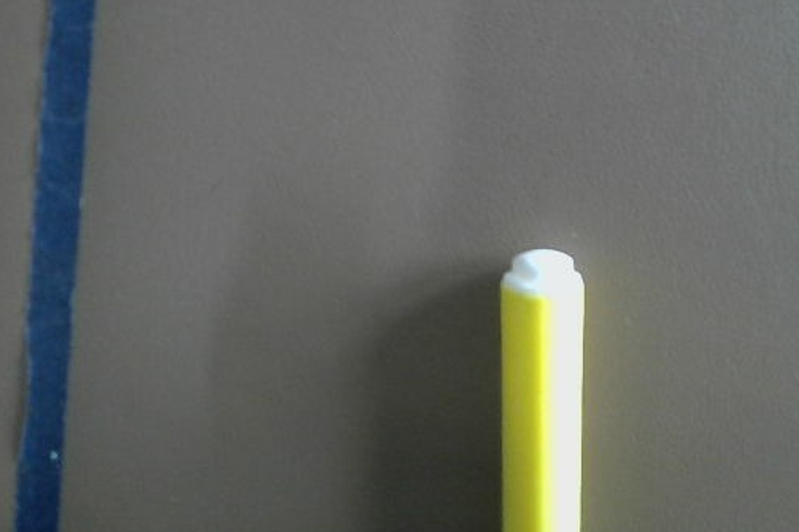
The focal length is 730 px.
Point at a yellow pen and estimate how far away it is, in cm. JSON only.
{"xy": [544, 288], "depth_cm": 14.1}
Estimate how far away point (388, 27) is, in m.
0.149
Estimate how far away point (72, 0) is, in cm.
15.1
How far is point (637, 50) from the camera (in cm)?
14.8
